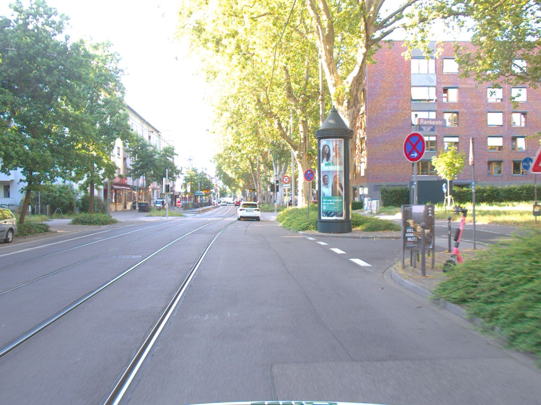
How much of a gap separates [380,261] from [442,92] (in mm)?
62572

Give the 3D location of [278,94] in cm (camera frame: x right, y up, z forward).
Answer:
(69, 862, 4546)

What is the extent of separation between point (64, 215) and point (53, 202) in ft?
5.42

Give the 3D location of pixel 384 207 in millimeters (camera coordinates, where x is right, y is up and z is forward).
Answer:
(12360, -466, 59477)

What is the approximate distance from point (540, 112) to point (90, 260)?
2777 inches

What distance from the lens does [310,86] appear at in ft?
138

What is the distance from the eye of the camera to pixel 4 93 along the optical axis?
87.3ft

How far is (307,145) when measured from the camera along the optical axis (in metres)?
42.4

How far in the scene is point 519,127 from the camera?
71011 mm

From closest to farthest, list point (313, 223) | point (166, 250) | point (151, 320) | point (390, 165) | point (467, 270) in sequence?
point (151, 320) < point (467, 270) < point (166, 250) < point (313, 223) < point (390, 165)

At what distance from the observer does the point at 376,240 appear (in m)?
20.0

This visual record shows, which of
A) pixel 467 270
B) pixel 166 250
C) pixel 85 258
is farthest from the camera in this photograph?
pixel 166 250

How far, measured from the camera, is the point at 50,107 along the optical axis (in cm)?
2709

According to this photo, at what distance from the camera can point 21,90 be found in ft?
104

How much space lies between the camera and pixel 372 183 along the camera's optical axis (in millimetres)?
69838

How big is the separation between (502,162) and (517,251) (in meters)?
69.6

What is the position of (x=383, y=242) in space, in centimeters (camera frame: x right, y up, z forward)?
(393, -131, 1895)

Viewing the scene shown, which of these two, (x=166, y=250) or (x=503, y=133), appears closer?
(x=166, y=250)

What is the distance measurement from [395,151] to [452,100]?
31.2 feet

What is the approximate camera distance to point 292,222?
31.2m

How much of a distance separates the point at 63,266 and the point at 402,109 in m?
62.4

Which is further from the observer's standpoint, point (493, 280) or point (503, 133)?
point (503, 133)

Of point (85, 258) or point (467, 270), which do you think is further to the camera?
point (85, 258)
